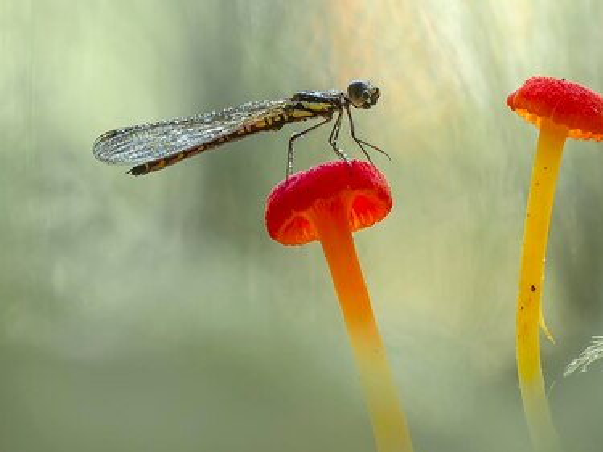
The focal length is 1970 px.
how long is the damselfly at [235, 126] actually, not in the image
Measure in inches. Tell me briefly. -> At full length, the damselfly at [235, 126] measures close to 1.2 inches.
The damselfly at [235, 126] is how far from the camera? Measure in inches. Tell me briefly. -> From where the picture was taken, the damselfly at [235, 126] is about 7.9 inches away.
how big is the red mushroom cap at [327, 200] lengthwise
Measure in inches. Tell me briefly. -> Along its longest axis, the red mushroom cap at [327, 200] measures 0.4 inches.
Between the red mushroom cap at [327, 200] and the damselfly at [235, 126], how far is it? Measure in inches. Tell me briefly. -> Straight-line distance, the damselfly at [235, 126] to the red mushroom cap at [327, 200]: 1.1 inches.
